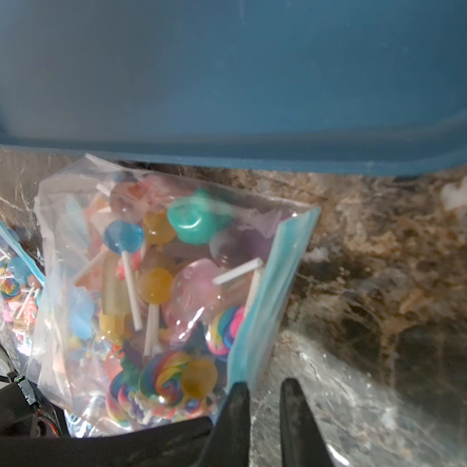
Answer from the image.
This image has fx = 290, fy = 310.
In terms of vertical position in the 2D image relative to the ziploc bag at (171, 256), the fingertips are further down.
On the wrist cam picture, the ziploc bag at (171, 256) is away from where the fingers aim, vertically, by 1.1 inches up.
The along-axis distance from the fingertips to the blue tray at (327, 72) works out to 1.0 inches.
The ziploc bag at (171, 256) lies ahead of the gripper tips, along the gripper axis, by 1.4 inches.
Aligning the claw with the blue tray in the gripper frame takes 0.6 inches to the right and 3.5 inches up.
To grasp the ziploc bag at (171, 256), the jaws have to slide left.
